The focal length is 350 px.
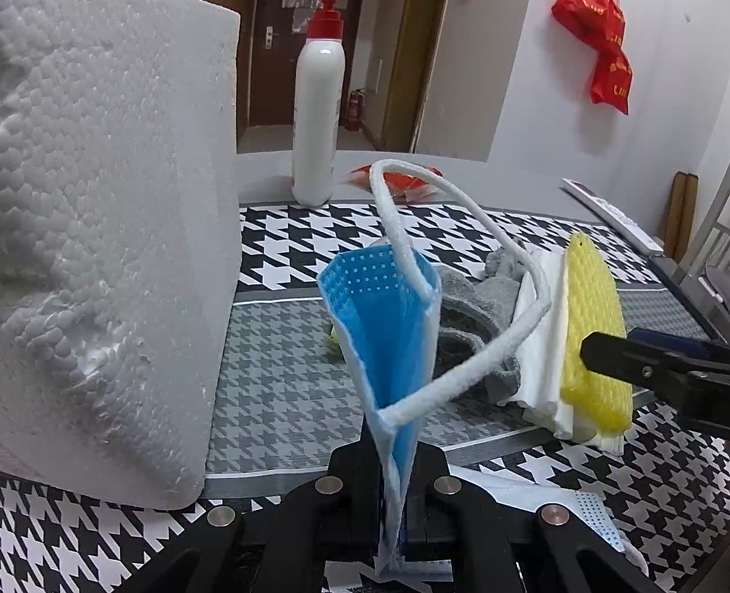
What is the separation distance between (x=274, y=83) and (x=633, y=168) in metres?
3.263

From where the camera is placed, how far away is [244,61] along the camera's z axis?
2663 millimetres

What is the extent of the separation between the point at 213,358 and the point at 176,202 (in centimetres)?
7.6

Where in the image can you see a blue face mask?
[383, 339]

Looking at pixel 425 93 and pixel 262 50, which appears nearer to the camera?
pixel 425 93

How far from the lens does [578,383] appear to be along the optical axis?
0.134m

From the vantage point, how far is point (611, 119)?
1.133 meters

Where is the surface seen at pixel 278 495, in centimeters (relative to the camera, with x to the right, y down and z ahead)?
(-3.5, 7.7, 11.8)

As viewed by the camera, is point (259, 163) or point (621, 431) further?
point (259, 163)

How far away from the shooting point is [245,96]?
295.7 cm

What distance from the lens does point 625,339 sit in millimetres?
118

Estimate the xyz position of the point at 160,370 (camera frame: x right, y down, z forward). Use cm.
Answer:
(-6.0, 2.0, 8.7)

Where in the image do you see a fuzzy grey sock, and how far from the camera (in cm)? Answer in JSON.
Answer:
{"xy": [474, 318], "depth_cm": 14.7}

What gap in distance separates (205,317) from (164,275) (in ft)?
0.160

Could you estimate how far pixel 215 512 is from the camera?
0.208 feet

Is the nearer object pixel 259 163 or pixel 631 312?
pixel 631 312

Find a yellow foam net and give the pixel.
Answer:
(594,301)

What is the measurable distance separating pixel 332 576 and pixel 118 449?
8.6 centimetres

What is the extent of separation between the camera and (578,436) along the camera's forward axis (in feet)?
0.462

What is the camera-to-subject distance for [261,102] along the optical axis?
123.56 inches

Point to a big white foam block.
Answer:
(77,227)
